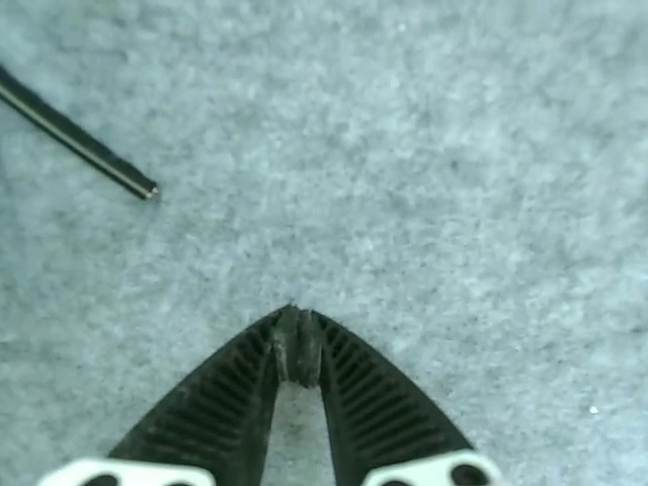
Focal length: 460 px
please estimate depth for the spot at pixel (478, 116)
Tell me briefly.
Estimated at 15.0 cm.
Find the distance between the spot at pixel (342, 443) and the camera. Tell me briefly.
8.9 cm.
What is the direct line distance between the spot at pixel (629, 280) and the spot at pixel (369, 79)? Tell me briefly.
Roughly 11.5 cm.
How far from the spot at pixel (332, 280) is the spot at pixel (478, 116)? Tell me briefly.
I'd say 7.4 cm.
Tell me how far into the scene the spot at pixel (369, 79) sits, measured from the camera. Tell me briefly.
Roughly 14.8 cm from the viewpoint.
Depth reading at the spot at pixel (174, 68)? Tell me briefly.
Looks like 14.7 cm.
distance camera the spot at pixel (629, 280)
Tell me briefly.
Somewhere near 16.1 cm.
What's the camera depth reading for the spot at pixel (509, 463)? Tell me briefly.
It's roughly 17.5 cm from the lens.
